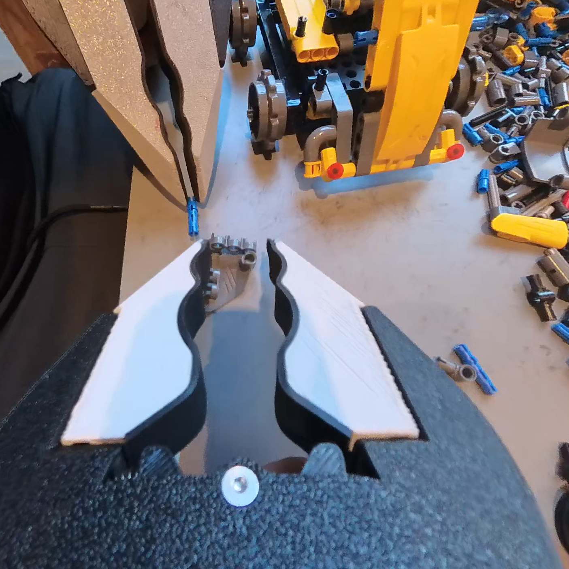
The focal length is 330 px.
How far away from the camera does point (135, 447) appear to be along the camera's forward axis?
2.36 inches

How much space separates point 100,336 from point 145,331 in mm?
11

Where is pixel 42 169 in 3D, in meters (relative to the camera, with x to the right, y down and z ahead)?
(-0.222, -0.106, 0.270)

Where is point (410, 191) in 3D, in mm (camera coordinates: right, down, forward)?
(72, -55, 203)

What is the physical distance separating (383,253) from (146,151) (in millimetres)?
134

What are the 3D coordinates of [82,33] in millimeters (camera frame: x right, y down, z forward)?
(-85, -105, 123)

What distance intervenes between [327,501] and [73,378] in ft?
0.19

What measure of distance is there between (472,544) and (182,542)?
41 mm

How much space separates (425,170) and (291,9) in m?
0.12

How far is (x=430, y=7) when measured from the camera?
0.13 meters

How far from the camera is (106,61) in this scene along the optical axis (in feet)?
0.42

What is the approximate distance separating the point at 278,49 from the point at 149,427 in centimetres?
22.1

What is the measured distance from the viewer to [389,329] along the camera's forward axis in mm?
94

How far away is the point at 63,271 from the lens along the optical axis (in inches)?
9.56

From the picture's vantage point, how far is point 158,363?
75 millimetres

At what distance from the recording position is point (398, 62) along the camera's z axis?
138mm

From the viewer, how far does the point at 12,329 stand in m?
0.22

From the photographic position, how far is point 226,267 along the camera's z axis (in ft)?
0.56
